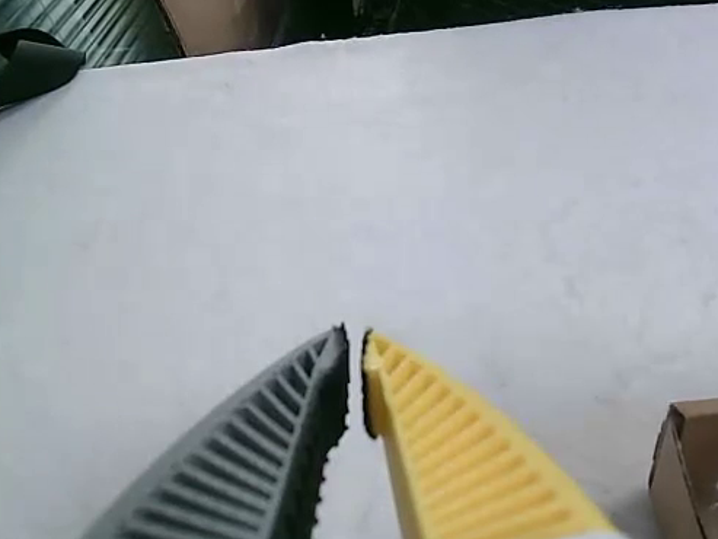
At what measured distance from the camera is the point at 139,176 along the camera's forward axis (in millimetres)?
393

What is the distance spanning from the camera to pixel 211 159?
0.39m

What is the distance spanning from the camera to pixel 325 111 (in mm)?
392

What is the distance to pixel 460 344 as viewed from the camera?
0.854 ft

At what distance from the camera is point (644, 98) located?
12.94 inches

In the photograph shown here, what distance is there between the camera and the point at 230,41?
124.1 centimetres

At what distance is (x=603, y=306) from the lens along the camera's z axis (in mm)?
255

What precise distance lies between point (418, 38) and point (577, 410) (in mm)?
280

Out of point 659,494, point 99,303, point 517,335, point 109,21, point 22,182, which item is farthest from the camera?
point 109,21

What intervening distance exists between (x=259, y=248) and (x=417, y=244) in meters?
0.08

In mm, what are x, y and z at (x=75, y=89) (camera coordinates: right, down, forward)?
(-206, -131, 489)

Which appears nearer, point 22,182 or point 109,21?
point 22,182

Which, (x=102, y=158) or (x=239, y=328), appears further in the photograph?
(x=102, y=158)

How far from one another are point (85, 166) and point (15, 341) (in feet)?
0.43

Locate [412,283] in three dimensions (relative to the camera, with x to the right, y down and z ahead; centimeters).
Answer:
(2.4, 0.6, 28.8)

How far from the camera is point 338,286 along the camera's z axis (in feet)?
0.97

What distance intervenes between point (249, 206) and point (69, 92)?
225mm

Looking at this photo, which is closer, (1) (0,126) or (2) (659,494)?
(2) (659,494)

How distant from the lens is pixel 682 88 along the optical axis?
326 millimetres

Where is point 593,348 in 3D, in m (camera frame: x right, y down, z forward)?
(0.088, 0.030, 0.244)

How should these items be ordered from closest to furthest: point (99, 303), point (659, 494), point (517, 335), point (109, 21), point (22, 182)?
point (659, 494)
point (517, 335)
point (99, 303)
point (22, 182)
point (109, 21)

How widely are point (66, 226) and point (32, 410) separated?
121 millimetres

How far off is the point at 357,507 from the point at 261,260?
0.14 meters
